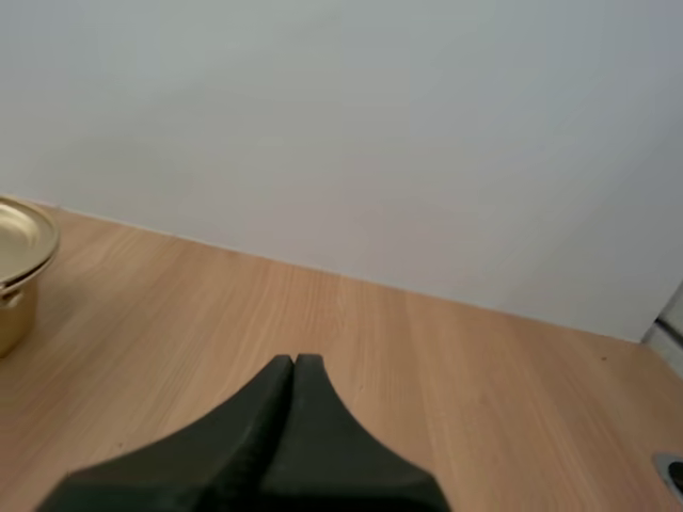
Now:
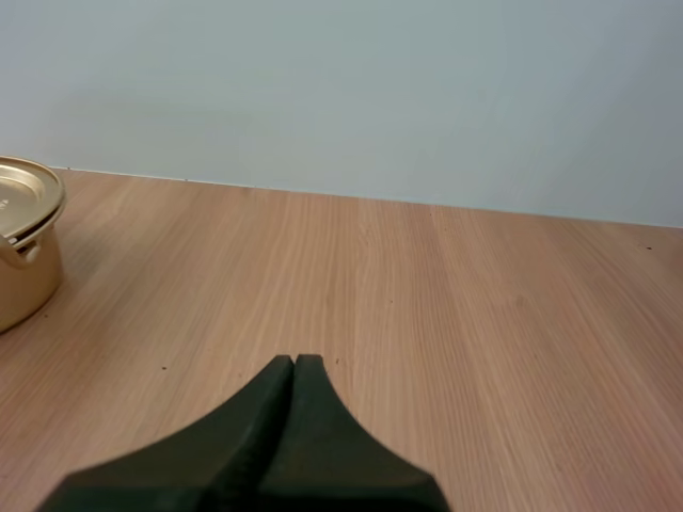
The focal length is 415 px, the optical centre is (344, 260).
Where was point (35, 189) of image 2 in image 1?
[29, 233]
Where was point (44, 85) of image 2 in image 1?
[54, 129]
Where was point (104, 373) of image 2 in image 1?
[63, 434]
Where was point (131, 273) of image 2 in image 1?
[107, 326]
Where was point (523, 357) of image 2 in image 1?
[483, 458]
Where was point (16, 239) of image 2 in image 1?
[4, 285]
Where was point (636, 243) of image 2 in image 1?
[592, 351]
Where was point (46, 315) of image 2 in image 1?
[10, 362]
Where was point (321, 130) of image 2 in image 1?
[314, 209]
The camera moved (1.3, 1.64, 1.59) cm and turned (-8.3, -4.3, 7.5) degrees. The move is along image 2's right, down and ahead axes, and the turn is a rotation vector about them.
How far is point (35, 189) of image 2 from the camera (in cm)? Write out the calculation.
In image 1: (29, 233)
Lens distortion: small
With the camera's turn undone = (29, 233) rotated by (8.3, 4.3, -7.5) degrees = (67, 213)
Disparity in x = 67 - 35 = 32 px
Pixels from centre = 67 - 344 = -277 px
Depth = (focal length * move right - pixels from centre * move ahead) / disparity = (415 * 1.3 - (-277) * 1.59) / 32 = (539.5 - (-440.43)) / 32 = 979.93 / 32 = 30.6 cm
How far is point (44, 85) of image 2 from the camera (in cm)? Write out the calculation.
In image 1: (54, 129)
Lens distortion: small
With the camera's turn undone = (54, 129) rotated by (8.3, 4.3, -7.5) degrees = (67, 106)
Disparity in x = 67 - 44 = 23 px
Pixels from centre = 67 - 344 = -277 px
Depth = (focal length * move right - pixels from centre * move ahead) / disparity = (415 * 1.3 - (-277) * 1.59) / 23 = (539.5 - (-440.43)) / 23 = 979.93 / 23 = 42.6 cm
